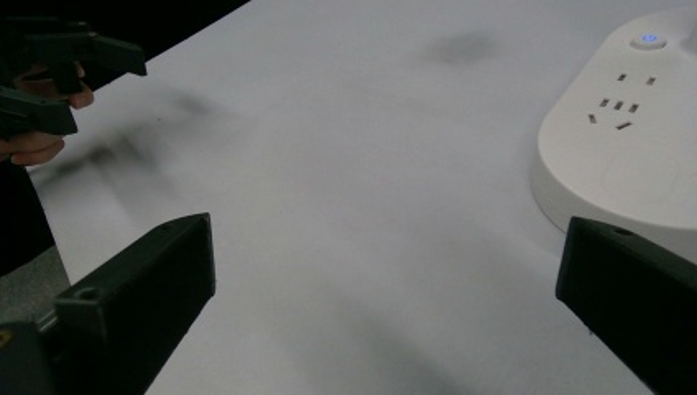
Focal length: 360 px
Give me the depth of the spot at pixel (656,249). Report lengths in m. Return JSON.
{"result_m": 0.073}
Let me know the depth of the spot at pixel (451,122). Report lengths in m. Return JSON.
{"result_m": 0.248}
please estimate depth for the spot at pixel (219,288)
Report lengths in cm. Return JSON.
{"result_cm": 21.2}
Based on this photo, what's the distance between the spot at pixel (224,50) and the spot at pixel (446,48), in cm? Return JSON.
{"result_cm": 28.6}
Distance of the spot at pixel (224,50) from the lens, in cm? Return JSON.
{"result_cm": 45.2}
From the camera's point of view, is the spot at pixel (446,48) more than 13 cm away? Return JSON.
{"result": true}
